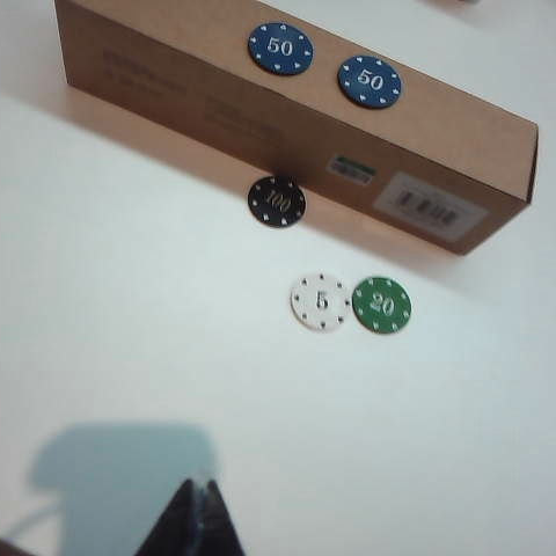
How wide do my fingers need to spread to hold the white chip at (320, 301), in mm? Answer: 38 millimeters
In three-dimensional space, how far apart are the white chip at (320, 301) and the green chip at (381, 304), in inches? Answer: Approximately 1.6 inches.
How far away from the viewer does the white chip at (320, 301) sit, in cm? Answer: The depth is 32.4 centimeters.
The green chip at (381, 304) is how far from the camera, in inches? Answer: That's 13.0 inches.
